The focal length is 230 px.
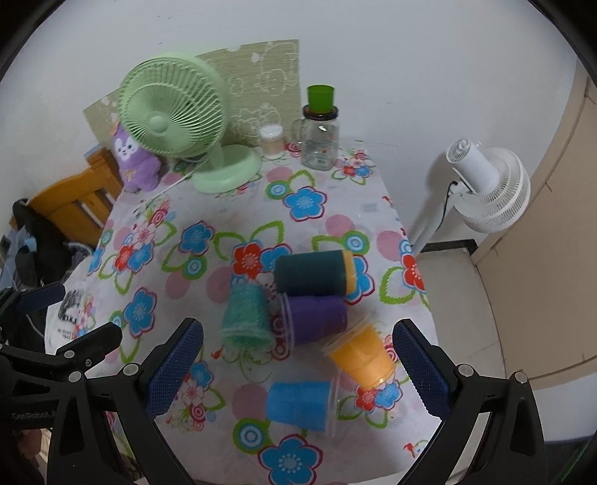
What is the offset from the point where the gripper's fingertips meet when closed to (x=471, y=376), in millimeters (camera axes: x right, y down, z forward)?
(63, 8, -72)

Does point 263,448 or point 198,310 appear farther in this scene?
point 198,310

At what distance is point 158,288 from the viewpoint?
0.360 metres

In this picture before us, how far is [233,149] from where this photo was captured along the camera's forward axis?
0.520 m

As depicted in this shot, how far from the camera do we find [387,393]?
25.8 cm

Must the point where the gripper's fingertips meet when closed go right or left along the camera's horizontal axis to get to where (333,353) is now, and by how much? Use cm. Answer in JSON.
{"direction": "right", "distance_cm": 4.2}

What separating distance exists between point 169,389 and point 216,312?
278mm

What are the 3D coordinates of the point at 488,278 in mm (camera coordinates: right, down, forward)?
(1119, 138, 987)

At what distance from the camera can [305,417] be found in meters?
0.205

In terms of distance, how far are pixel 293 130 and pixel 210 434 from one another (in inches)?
26.08

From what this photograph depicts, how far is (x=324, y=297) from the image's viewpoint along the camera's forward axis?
0.288 metres

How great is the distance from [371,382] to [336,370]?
0.204 ft

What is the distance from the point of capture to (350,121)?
0.522m

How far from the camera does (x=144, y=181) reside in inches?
18.82

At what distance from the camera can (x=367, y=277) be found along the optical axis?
35.2cm

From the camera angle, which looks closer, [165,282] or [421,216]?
[165,282]

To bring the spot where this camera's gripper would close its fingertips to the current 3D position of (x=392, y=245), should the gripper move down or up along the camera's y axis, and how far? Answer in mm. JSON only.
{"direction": "up", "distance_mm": 54}

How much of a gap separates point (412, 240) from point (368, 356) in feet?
3.145

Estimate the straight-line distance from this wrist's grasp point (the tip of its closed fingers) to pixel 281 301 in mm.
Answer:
143

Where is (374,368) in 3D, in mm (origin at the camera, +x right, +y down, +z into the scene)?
(90, 131, 233)

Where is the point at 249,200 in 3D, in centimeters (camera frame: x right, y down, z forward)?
(-9.6, -11.1, 45.3)

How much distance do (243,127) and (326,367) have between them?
1.841ft

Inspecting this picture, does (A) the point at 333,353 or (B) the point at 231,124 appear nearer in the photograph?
(A) the point at 333,353

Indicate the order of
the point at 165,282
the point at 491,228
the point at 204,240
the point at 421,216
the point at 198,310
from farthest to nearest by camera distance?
the point at 421,216 → the point at 491,228 → the point at 204,240 → the point at 165,282 → the point at 198,310

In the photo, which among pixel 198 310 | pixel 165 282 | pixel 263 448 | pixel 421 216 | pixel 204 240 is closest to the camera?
pixel 263 448

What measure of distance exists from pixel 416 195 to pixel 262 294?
0.743 metres

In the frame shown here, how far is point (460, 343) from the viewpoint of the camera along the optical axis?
2.976ft
